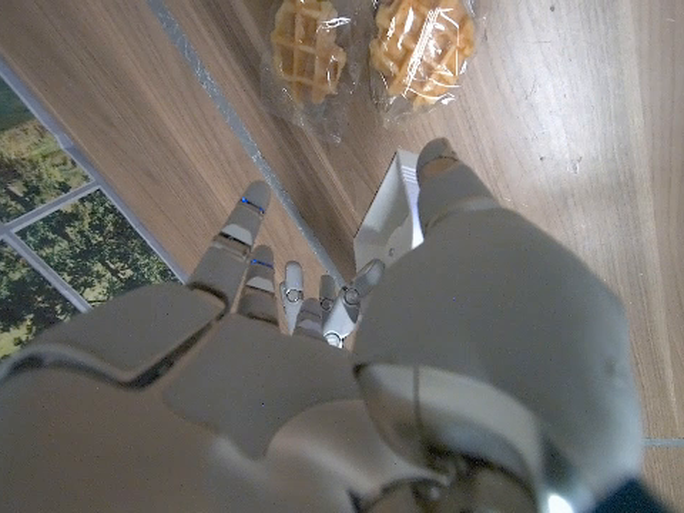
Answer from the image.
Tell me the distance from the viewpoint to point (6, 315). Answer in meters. 0.360 m
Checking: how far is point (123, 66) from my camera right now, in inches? 14.9 in
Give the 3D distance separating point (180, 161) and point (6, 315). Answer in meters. 0.256 m
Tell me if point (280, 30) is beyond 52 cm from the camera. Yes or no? no
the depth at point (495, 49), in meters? 0.286 m
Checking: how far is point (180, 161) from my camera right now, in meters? 0.430 m
